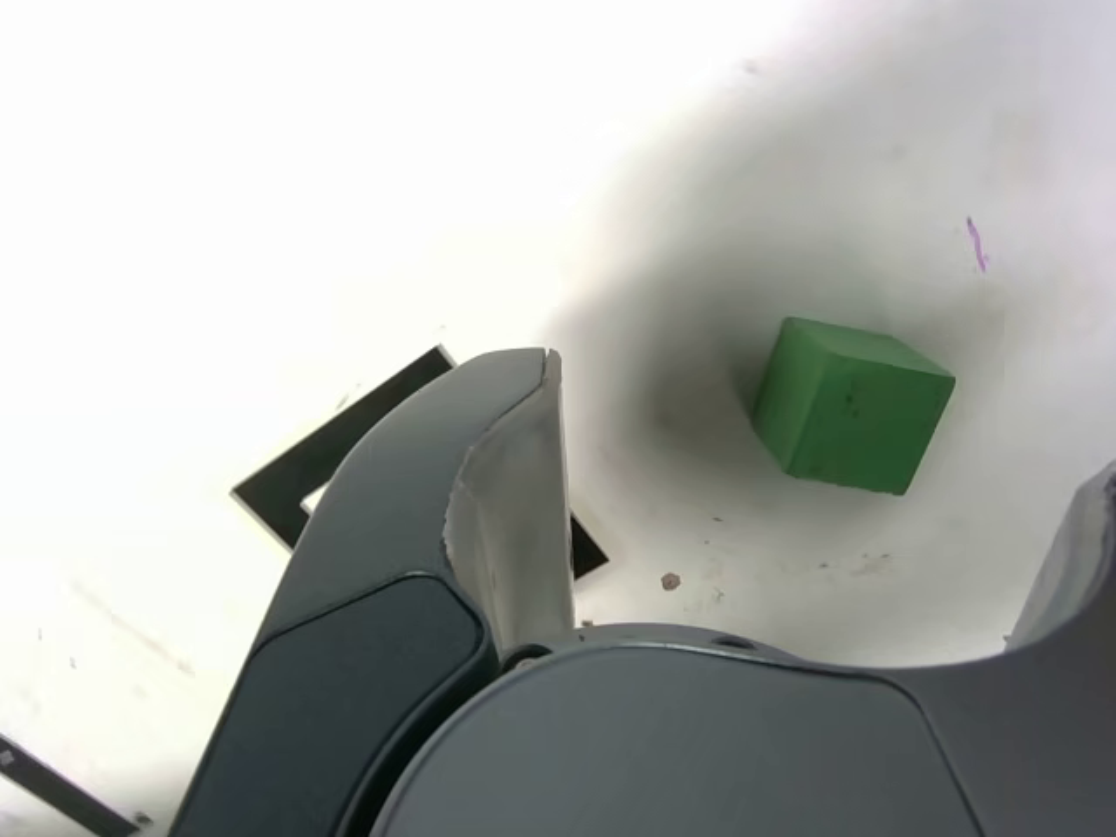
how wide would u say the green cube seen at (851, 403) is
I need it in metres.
0.055 m
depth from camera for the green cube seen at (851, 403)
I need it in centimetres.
19.6 cm
